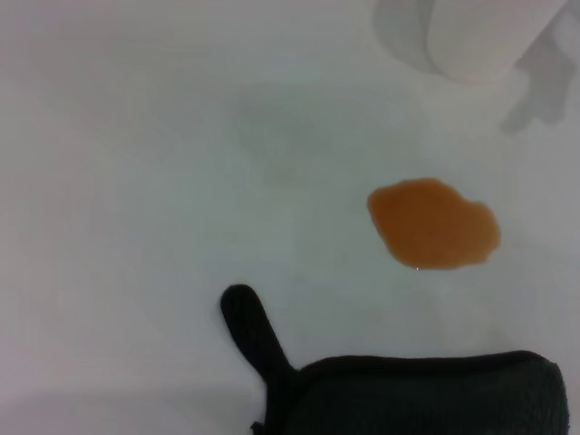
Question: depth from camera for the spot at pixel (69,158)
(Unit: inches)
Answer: Maybe 10.3 in.

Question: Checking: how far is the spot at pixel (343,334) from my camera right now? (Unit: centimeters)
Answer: Depth: 23.5 cm.

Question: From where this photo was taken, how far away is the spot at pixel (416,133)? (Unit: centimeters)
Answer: I'd say 29.1 cm.

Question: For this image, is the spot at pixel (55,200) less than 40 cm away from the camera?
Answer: Yes

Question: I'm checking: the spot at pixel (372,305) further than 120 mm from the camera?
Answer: Yes

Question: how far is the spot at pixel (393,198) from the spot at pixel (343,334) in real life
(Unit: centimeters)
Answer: It's about 7.5 cm.

